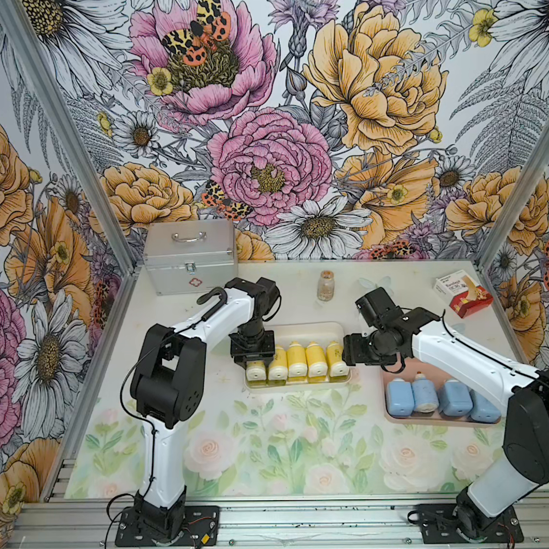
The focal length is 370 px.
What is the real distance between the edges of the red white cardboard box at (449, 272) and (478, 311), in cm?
14.5
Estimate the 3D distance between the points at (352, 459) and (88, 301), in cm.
81.4
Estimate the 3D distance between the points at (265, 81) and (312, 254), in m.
0.556
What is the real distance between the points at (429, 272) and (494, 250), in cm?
22.2
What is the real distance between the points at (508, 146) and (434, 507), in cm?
89.7
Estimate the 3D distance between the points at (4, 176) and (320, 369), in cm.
77.9
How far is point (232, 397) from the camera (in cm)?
94.3
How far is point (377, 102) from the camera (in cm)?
88.7
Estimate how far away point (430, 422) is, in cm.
88.5
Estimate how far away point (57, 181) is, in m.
0.902
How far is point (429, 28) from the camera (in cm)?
77.6
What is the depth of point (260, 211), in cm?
112.5
